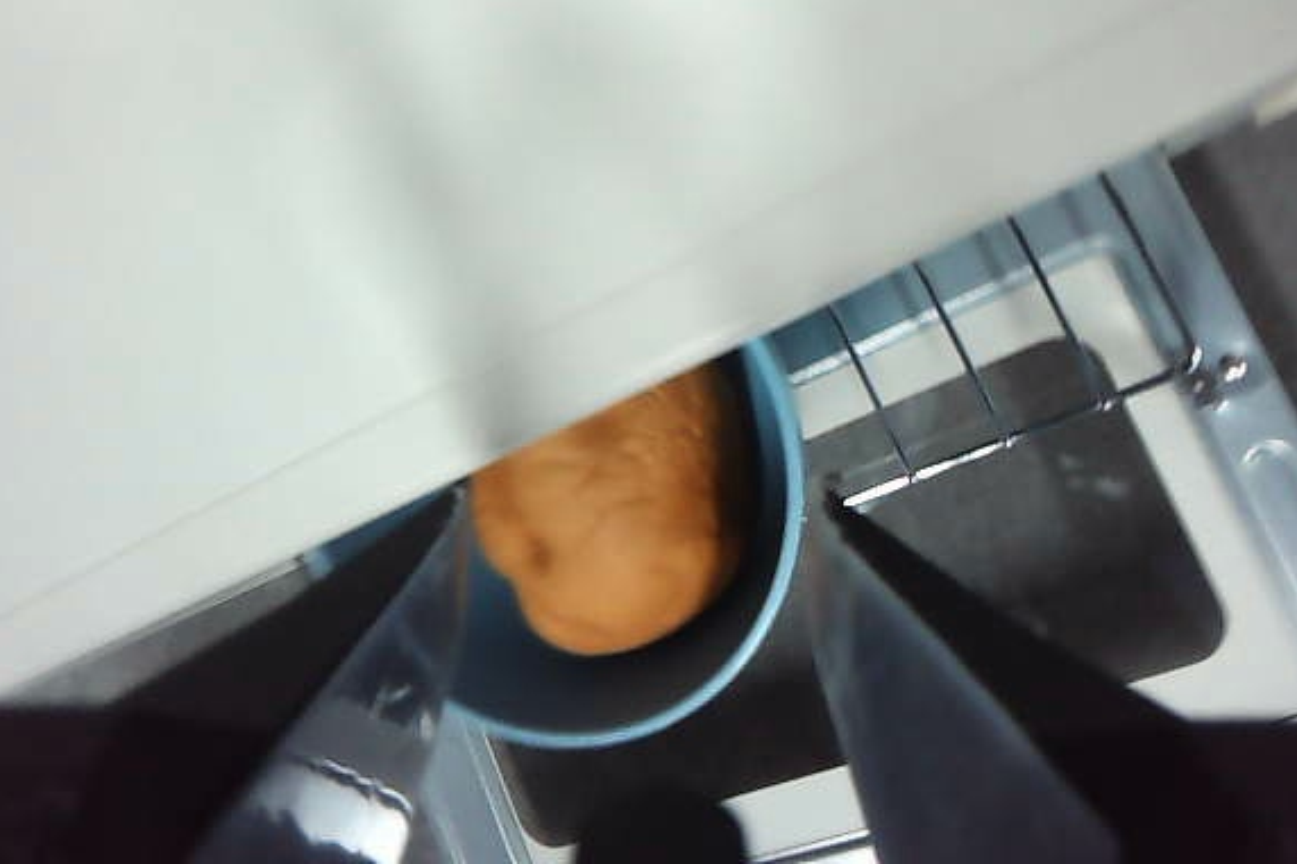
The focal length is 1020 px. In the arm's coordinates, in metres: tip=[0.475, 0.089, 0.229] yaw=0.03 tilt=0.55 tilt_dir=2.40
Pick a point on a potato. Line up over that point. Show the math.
Potato: pixel (613, 511)
Spot straight below the gripper: (901, 404)
Gap right in the image ≈ -0.038 m
Gap up in the image ≈ -0.016 m
Image right, in the arm's axes = (cos(yaw), sin(yaw)) = (cos(0.03), sin(0.03)) = (1.000, 0.030)
Image up, in the arm's axes = (-sin(yaw), cos(yaw)) = (-0.030, 1.000)
Move = gap right · image right + gap up · image up = -0.038 · (1.000, 0.030) + (-0.016) · (-0.030, 1.000) = (-0.038, -0.017) m
Goal = tip + move = (0.475, 0.089) + (-0.038, -0.017) = (0.437, 0.072) m
Length of the move = √((-0.038)² + (-0.017)²) = 0.042 m
Lined up before the move (within 0.02 m)? 0.042 ≥ 0.02, so no
